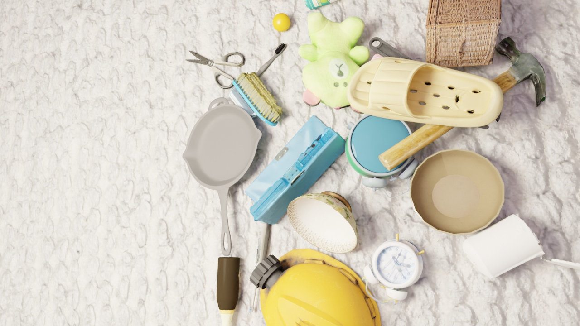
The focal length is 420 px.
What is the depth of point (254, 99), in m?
0.886
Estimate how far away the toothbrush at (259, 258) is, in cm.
85.7
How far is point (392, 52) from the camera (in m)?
0.731
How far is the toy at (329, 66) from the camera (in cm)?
84.5
